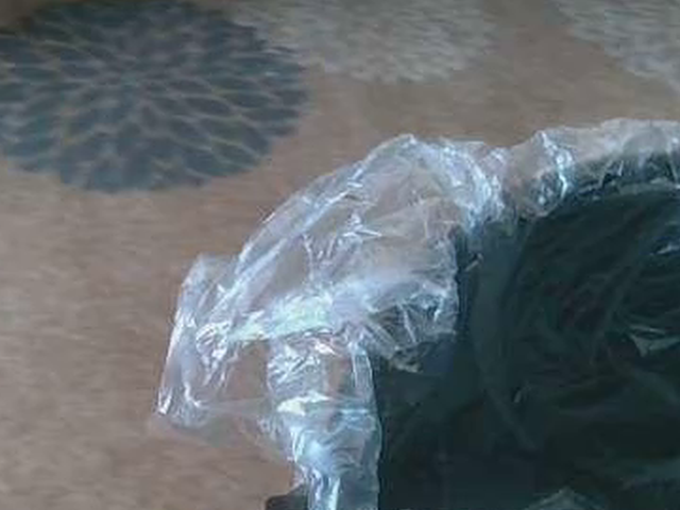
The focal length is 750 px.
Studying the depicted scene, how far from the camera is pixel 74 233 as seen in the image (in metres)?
0.65

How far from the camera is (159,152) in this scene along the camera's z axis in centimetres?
74.0

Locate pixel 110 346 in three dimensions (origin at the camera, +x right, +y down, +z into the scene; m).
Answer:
(-0.179, 0.071, 0.565)

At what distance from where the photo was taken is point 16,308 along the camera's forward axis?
57.5cm

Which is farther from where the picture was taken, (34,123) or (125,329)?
(34,123)

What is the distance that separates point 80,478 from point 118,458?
2.9 cm

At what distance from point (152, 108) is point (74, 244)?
0.21 m

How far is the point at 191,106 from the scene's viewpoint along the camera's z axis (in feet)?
2.63

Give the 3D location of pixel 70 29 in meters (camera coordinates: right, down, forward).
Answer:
(-0.314, -0.262, 0.871)

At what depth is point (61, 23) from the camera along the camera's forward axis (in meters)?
0.88

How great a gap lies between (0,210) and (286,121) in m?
0.31

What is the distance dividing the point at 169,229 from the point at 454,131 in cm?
34.6

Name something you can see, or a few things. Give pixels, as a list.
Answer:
- trash bin (652, 344)
- bag (291, 329)

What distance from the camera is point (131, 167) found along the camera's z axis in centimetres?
71.8

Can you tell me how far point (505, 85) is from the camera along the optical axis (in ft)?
3.03

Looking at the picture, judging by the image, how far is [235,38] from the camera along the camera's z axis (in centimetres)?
90.7

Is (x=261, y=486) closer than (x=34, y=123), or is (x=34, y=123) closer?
(x=261, y=486)

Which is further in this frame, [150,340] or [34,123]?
[34,123]
